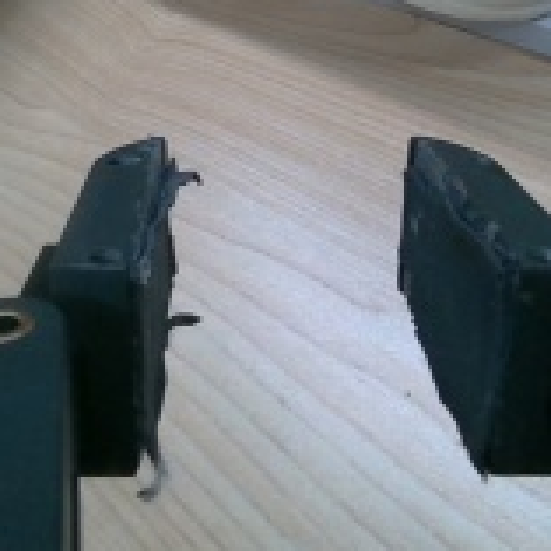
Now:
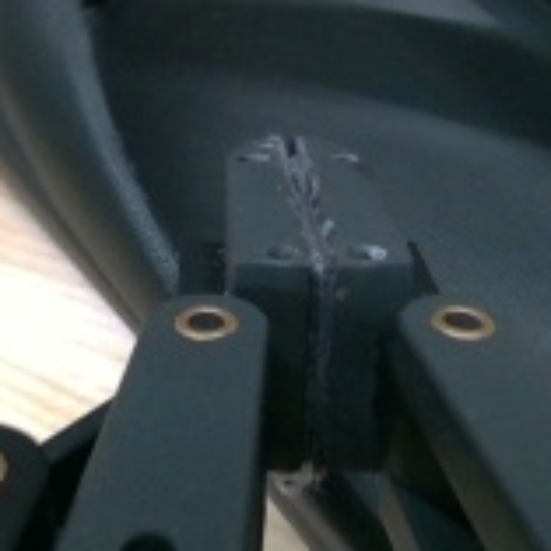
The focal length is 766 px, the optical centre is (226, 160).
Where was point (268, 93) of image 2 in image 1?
out of view
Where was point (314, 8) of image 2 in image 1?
out of view
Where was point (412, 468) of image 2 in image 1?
on the gripper
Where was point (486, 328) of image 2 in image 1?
on the gripper
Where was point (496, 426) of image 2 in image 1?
on the gripper
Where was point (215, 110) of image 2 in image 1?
out of view
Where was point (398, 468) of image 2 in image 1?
on the gripper
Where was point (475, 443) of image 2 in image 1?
on the gripper
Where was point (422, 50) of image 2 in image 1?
out of view
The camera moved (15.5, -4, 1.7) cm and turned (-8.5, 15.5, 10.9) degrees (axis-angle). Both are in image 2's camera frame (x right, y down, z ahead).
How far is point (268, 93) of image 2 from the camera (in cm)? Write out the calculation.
Same point in image 1: out of view, so can't triangulate
Estimated depth ≈ 17.3 cm
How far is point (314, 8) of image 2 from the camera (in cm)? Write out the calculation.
Same point in image 1: out of view, so can't triangulate
Estimated depth ≈ 17.6 cm
